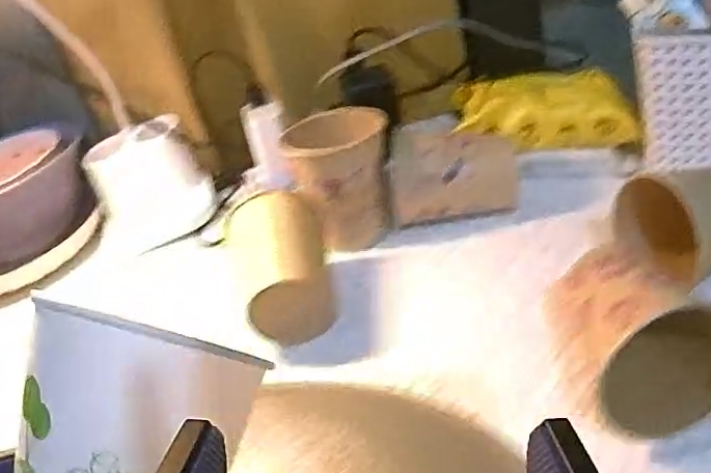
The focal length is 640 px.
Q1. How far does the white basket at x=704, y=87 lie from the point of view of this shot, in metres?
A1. Close to 0.384 metres.

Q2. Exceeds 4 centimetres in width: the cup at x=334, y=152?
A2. yes

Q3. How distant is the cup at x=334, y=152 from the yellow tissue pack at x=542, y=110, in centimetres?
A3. It's about 16.0 centimetres.

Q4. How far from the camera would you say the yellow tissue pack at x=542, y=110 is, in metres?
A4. Around 0.448 metres.

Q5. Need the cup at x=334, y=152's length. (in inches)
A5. Around 4.0 inches long.

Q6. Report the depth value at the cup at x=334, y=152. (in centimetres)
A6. I'd estimate 40.2 centimetres.

